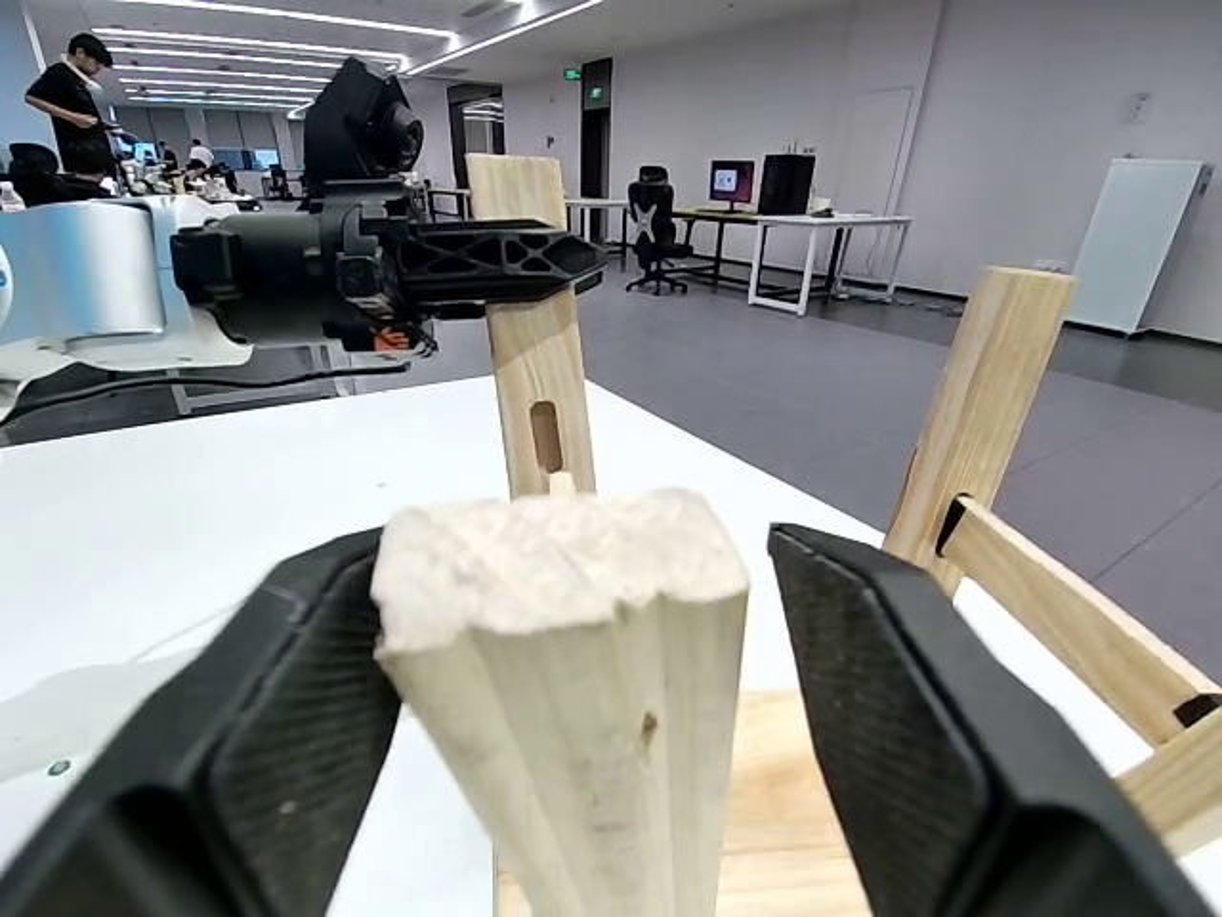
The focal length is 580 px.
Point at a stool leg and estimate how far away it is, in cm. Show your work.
Pixel: (602, 747)
Edge pixels: (393, 684), (735, 714)
Apparent size = sqrt((735 - 393)**2 + (714 - 684)**2) = 343 px
Real size ~ 5.1 cm
Distance = focal length * real size / apparent size = 580 * 5.1 / 343 = 8.6 cm
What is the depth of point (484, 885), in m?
0.245
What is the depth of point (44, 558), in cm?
43.4
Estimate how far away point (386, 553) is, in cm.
7.7
